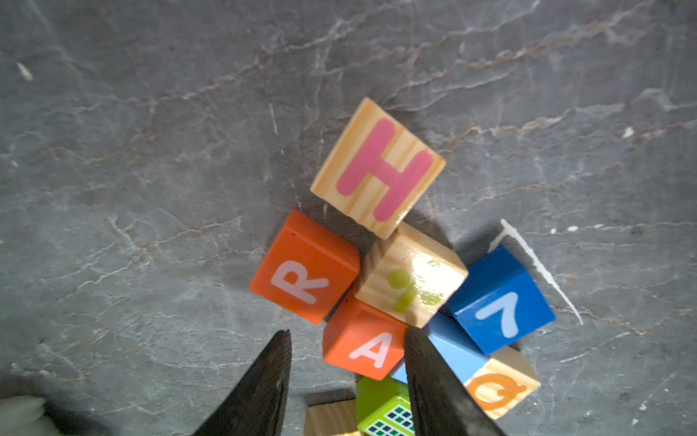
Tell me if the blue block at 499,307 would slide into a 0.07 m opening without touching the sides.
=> Yes.
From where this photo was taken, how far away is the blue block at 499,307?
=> 0.090 m.
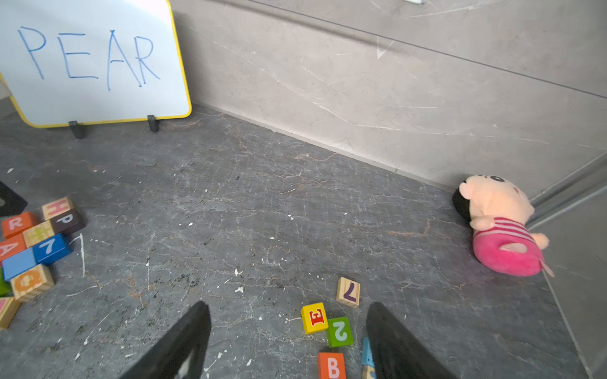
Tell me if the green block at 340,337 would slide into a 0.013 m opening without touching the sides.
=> No.
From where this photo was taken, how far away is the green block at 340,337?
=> 0.274 m.
